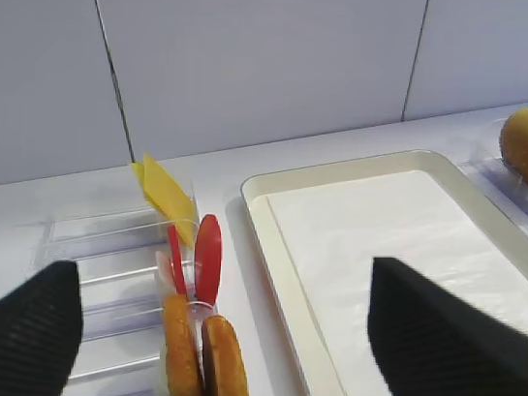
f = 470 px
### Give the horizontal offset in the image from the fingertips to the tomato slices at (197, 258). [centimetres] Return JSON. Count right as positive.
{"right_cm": -2}

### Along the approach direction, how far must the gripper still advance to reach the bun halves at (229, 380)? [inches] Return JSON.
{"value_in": 5}

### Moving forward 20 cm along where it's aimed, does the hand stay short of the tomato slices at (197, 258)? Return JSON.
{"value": true}

